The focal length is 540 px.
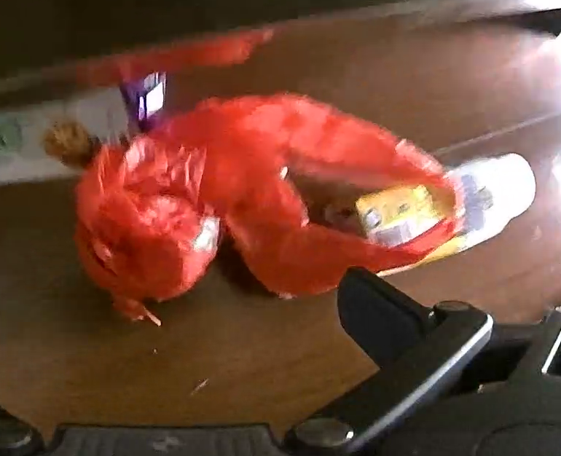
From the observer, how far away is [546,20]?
1.367 ft

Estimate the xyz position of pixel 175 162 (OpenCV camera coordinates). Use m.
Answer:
(-0.050, -0.032, 0.258)

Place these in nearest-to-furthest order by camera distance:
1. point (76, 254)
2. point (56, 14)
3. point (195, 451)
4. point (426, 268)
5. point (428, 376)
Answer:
point (195, 451) → point (428, 376) → point (56, 14) → point (76, 254) → point (426, 268)

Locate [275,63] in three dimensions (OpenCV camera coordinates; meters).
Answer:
(-0.002, -0.102, 0.331)

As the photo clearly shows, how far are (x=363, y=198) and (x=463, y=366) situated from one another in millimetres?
206

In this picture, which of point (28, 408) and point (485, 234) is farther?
point (485, 234)

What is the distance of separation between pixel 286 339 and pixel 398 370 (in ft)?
0.796

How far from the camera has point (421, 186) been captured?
0.289 meters

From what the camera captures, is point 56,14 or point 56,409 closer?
point 56,14

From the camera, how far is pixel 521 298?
38.2 centimetres

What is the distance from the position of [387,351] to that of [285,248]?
6.19 inches

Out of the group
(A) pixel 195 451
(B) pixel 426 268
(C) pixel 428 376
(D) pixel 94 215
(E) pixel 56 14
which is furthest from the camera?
(B) pixel 426 268

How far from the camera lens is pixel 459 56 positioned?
1.246 feet

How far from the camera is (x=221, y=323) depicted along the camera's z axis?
309 mm

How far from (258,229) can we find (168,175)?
0.172 feet

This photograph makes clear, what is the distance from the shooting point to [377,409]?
0.072 metres

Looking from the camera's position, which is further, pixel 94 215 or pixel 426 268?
pixel 426 268

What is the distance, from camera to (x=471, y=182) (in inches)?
12.29

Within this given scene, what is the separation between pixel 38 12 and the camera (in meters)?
0.179

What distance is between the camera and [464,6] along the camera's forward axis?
0.873 ft

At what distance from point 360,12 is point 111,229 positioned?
153mm

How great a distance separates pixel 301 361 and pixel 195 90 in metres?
0.174

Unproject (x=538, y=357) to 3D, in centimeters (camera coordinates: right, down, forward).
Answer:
(4.5, 2.3, 8.5)
